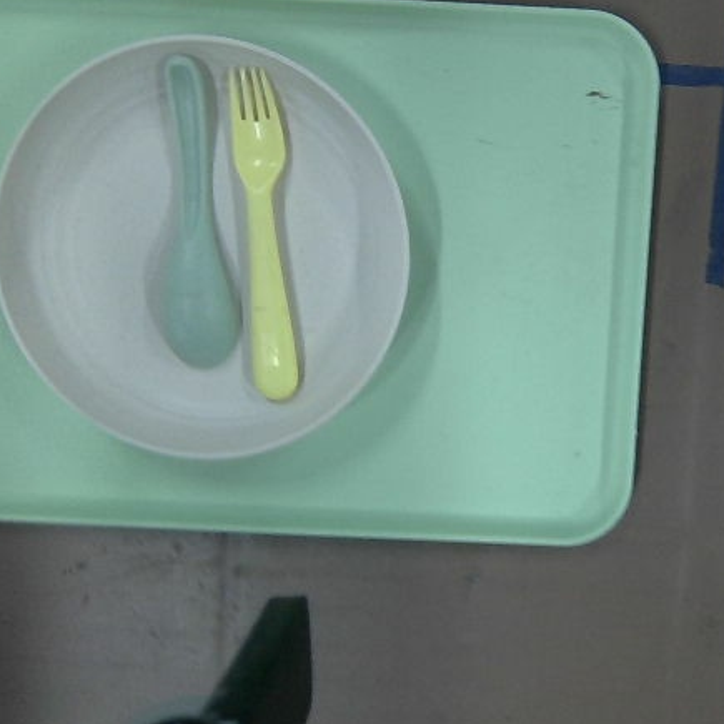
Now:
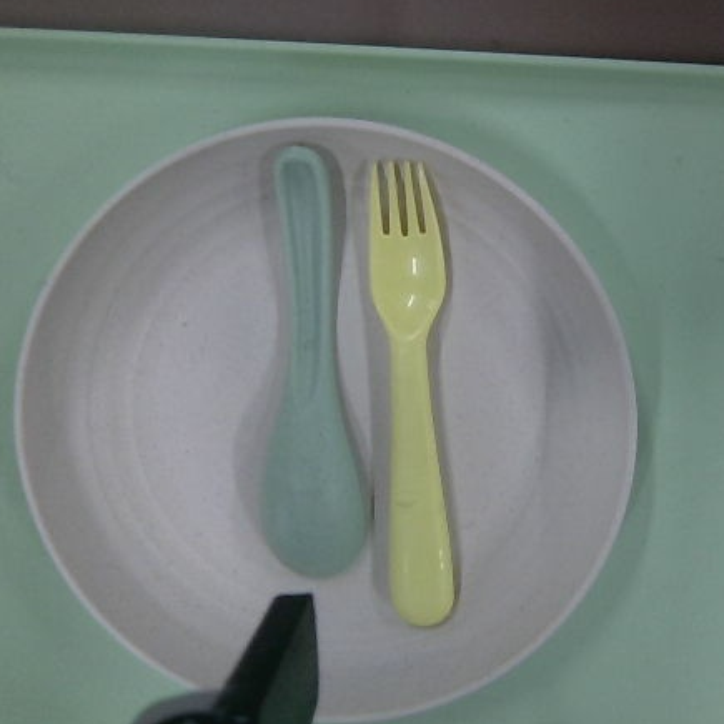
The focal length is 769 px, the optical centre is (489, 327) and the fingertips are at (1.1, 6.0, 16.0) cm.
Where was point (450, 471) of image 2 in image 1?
[295, 290]
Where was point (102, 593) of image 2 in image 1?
[53, 370]
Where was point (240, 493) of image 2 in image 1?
[149, 307]
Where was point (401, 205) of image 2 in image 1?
[252, 99]
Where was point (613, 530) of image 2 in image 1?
[396, 319]
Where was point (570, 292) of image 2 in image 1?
[365, 157]
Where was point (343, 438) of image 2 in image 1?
[219, 266]
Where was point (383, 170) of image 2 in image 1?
[239, 74]
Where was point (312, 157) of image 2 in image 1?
[190, 63]
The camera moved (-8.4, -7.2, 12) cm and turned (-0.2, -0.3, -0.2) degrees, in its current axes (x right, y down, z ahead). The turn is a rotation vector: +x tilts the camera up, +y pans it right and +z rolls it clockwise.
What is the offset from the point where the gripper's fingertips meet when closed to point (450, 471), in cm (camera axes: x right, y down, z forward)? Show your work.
Same point in image 1: (295, 290)
Lens distortion: small
Corrected for the turn = (295, 290) rotated by (0.2, 0.3, 0.2) degrees = (299, 287)
Disparity in y = 287 − 471 = -184 px
Pixels from centre = 287 − 327 = -40 px
Depth = (focal length × move down − pixels from centre × move ahead) ÷ disparity = (769 × (-7.2) − (-40) × 12) ÷ (-184) = (-5536.8 − (-480)) ÷ (-184) = -5056.8 ÷ (-184) = 27.5 cm
Right of the camera = (x − centre x) × depth ÷ focal length = (450 − 489) × 27.5 ÷ 769 = -1.4 cm
Down from the camera = (y − centre y) × depth ÷ focal length = (471 − 327) × 27.5 ÷ 769 = 5.1 cm
From the fingertips = (right, down, depth) − fingertips = (-1.4, 5.1, 27.5) − (1.1, 6.0, 16.0) = (-2.5, -0.9, 11.5) cm
Between the fingers? no
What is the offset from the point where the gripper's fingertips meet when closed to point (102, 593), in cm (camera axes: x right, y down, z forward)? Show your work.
Same point in image 1: (53, 370)
Lens distortion: small
Corrected for the turn = (53, 370) rotated by (0.2, 0.3, 0.2) degrees = (58, 366)
Disparity in y = 366 − 593 = -227 px
Pixels from centre = 366 − 327 = 39 px
Depth = (focal length × move down − pixels from centre × move ahead) ÷ disparity = (769 × (-7.2) − 39 × 12) ÷ (-227) = (-5536.8 − 468) ÷ (-227) = -6004.8 ÷ (-227) = 26.5 cm
Right of the camera = (x − centre x) × depth ÷ focal length = (102 − 489) × 26.5 ÷ 769 = -13.3 cm
Down from the camera = (y − centre y) × depth ÷ focal length = (593 − 327) × 26.5 ÷ 769 = 9.2 cm
From the fingertips = (right, down, depth) − fingertips = (-13.3, 9.2, 26.5) − (1.1, 6.0, 16.0) = (-14.4, 3.2, 10.5) cm
Between the fingers? no
